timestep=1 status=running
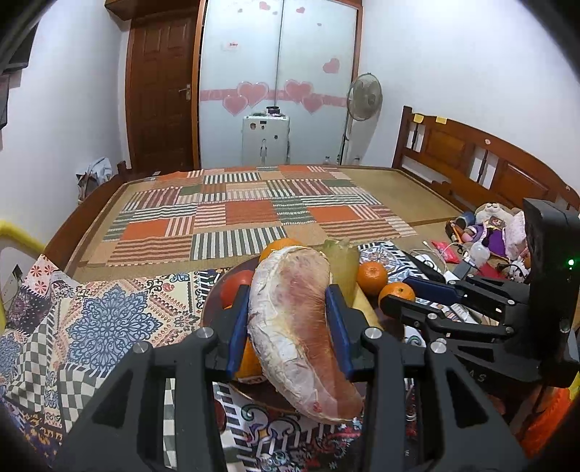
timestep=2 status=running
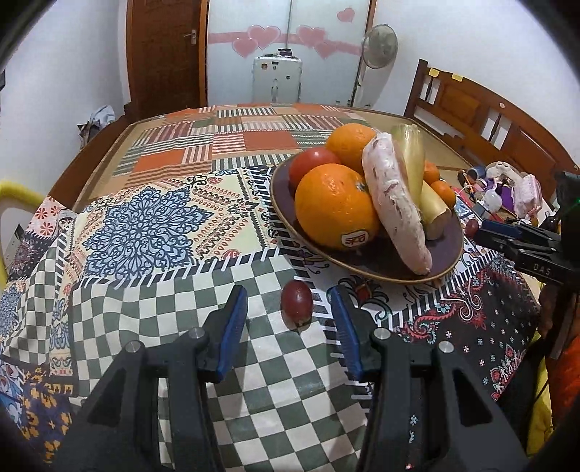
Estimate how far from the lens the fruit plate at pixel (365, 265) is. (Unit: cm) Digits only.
14.2

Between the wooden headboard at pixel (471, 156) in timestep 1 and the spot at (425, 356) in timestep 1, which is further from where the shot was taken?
wooden headboard at pixel (471, 156) in timestep 1

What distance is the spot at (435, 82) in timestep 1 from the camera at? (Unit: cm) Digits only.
100.3

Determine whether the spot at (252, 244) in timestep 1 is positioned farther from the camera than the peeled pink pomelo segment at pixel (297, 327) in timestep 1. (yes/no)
Yes.

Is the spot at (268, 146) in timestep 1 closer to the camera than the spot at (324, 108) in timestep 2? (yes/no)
No.

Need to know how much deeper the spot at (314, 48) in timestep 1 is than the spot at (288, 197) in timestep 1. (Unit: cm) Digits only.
62.2

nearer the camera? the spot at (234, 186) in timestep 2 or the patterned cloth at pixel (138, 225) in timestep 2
patterned cloth at pixel (138, 225) in timestep 2

